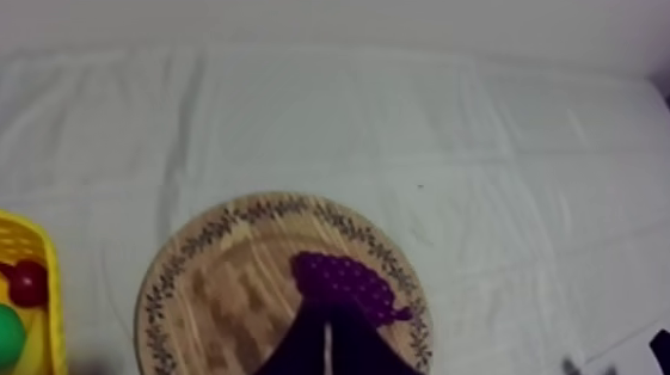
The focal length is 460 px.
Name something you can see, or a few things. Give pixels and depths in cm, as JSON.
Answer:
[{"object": "small red fruit", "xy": [29, 281], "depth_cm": 38.5}]

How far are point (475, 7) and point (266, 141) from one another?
1.375 ft

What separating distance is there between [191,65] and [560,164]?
0.642 metres

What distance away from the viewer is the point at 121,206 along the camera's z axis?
0.499 metres

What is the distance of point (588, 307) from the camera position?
0.627 metres

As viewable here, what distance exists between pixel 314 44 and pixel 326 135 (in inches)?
6.55

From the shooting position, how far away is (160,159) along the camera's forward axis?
1.783 feet

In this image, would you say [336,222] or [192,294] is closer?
[192,294]

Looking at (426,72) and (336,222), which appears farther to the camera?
(426,72)

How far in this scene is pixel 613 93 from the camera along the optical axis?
3.149ft

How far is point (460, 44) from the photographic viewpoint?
31.06 inches

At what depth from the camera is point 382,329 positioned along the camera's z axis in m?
0.516

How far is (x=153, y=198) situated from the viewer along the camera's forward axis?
51.7 cm

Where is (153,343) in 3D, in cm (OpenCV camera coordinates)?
(-18.7, 16.3, 43.5)

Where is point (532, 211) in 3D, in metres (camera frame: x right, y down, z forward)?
(0.312, 0.039, 0.686)

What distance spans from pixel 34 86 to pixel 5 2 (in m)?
0.127

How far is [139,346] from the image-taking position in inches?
16.81

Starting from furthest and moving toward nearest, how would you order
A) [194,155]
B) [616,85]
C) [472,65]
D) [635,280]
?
[616,85]
[472,65]
[635,280]
[194,155]
